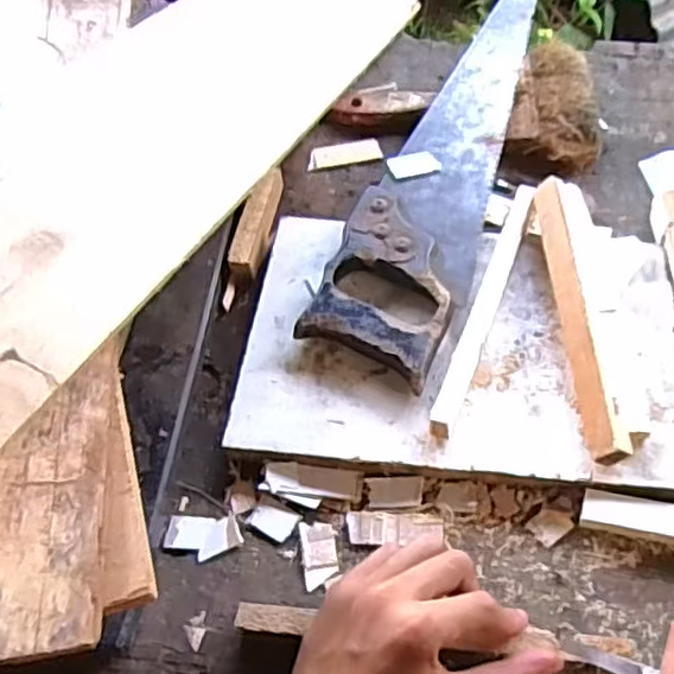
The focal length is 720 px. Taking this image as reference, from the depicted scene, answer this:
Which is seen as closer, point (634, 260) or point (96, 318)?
point (96, 318)

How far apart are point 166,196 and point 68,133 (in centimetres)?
6.6

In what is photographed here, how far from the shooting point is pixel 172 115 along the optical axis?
50.4cm

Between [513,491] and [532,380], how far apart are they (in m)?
0.073

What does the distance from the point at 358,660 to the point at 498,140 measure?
0.405 metres

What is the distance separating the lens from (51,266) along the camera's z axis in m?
0.392

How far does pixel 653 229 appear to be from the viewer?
532 millimetres

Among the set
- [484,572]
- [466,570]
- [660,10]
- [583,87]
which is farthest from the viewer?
[660,10]

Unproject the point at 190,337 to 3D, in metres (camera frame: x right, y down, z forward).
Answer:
(-0.096, 0.002, 0.502)

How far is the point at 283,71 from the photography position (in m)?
0.574

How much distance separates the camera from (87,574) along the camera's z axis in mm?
315

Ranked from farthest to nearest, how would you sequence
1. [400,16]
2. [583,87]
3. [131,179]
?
[400,16] → [583,87] → [131,179]

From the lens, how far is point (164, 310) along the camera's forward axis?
50.7cm

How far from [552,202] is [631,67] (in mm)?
248

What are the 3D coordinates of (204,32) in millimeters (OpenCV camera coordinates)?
(-94, -221, 565)

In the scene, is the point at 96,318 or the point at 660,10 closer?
the point at 96,318

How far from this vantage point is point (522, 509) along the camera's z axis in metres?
0.421

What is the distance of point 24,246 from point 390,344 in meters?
0.204

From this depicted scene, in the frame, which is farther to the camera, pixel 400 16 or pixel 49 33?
pixel 400 16

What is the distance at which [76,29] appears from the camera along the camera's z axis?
0.544 meters

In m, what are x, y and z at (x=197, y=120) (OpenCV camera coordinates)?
(-0.090, -0.142, 0.508)

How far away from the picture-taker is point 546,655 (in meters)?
0.349

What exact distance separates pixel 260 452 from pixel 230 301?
5.15 inches
